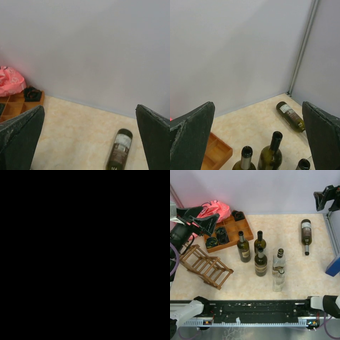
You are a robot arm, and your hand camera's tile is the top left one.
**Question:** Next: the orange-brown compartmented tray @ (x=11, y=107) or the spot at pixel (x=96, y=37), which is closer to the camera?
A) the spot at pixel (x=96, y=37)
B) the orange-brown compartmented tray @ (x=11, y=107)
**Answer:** A) the spot at pixel (x=96, y=37)

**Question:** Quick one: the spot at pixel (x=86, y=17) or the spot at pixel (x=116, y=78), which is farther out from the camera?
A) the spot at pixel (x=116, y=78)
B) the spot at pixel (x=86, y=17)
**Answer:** A) the spot at pixel (x=116, y=78)

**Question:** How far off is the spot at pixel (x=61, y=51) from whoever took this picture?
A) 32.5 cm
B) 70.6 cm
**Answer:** B) 70.6 cm

